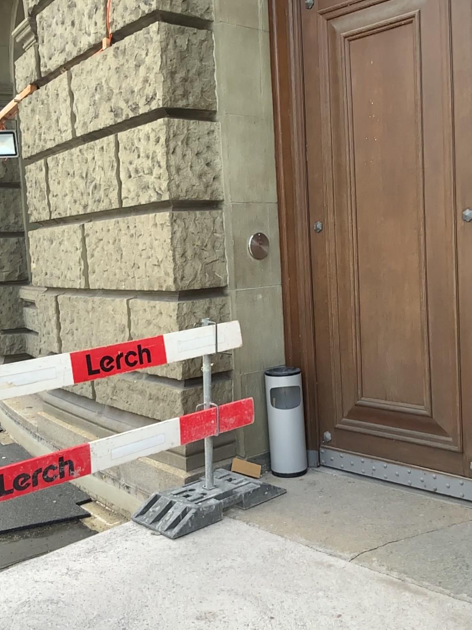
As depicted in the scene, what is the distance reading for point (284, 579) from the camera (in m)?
2.95

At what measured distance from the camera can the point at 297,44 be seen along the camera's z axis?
4.07 metres

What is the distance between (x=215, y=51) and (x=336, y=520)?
268 cm

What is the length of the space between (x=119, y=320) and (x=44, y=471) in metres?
1.51

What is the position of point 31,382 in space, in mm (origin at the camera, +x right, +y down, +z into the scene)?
(-905, 300, 3118)

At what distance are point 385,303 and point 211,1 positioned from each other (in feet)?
6.55

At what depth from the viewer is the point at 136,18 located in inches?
156

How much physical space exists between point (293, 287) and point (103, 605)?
7.01ft

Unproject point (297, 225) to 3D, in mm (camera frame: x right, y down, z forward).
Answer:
(368, -538, 4196)

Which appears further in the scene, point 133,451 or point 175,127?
point 175,127

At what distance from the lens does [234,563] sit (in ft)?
10.2

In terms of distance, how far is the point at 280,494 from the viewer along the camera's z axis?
3.88 meters

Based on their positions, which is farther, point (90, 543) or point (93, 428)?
point (93, 428)

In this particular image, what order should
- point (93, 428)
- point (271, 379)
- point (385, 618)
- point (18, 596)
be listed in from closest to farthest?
point (385, 618) → point (18, 596) → point (271, 379) → point (93, 428)

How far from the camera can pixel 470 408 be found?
3.49 m

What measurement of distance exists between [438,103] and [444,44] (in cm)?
28

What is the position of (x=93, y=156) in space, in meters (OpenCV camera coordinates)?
(-0.94, -1.04, 4.61)

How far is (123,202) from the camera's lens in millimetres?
4282

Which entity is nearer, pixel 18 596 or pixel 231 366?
pixel 18 596

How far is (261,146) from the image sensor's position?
4.21 meters

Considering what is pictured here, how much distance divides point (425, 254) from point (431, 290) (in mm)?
192

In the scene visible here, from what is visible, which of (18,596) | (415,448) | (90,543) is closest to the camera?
(18,596)

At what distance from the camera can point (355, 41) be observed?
3.81 meters
